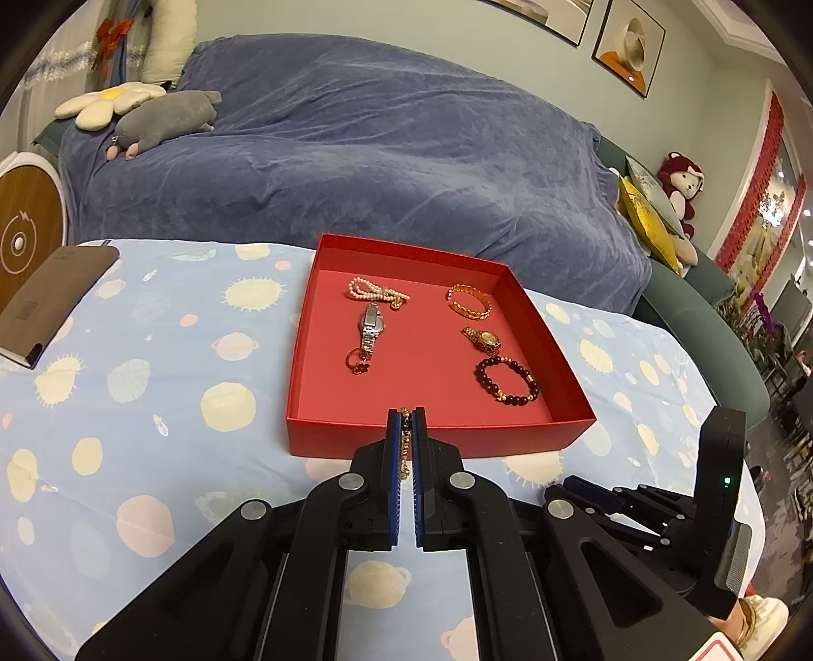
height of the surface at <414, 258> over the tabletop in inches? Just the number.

1.2

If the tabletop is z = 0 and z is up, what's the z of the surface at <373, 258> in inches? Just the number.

0.9

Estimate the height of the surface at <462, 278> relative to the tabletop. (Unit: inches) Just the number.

0.7

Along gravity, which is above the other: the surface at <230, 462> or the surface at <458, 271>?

surface at <458, 271>

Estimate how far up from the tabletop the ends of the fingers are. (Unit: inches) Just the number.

3.8

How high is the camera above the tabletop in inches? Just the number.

8.2

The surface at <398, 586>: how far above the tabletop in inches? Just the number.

0.0

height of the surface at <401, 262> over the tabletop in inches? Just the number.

0.9

